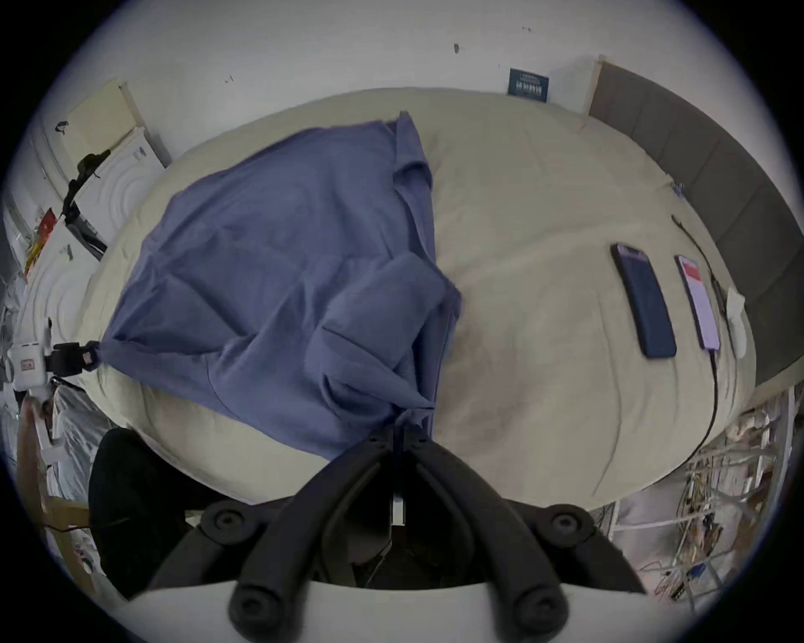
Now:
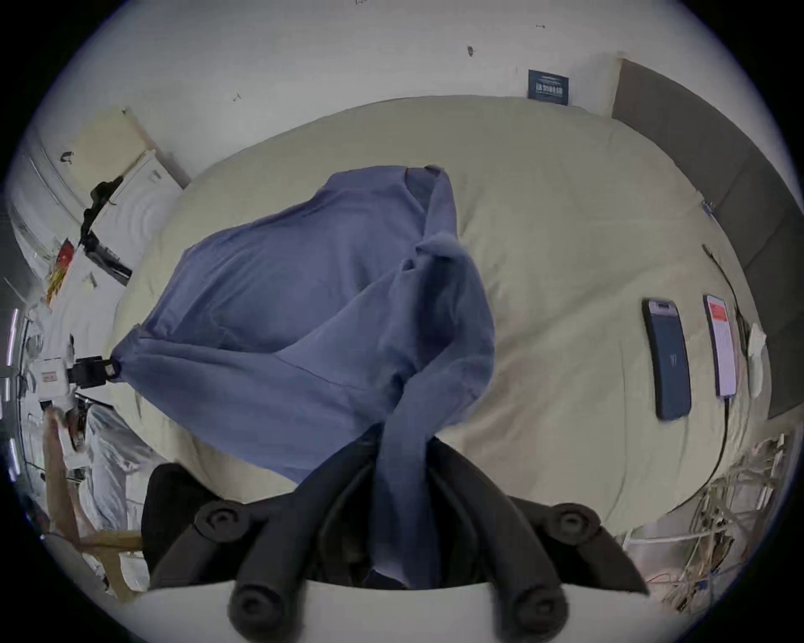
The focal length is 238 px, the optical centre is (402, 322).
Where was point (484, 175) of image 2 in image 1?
[455, 143]
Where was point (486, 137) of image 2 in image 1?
[461, 118]
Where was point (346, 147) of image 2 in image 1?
[328, 123]
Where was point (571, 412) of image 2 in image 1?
[548, 338]
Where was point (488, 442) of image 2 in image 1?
[455, 364]
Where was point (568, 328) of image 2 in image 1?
[535, 259]
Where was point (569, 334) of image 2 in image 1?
[537, 264]
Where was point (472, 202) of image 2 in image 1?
[441, 160]
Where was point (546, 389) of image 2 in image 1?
[517, 312]
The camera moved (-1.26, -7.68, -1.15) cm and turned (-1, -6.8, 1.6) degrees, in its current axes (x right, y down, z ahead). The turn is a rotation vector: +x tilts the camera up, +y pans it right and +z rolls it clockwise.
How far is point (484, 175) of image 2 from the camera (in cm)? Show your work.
In image 1: (455, 143)
Lens distortion: too large to triangulate
Depth ≈ 31.1 cm
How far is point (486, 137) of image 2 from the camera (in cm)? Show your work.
In image 1: (461, 118)
Lens distortion: too large to triangulate
Depth ≈ 36.6 cm
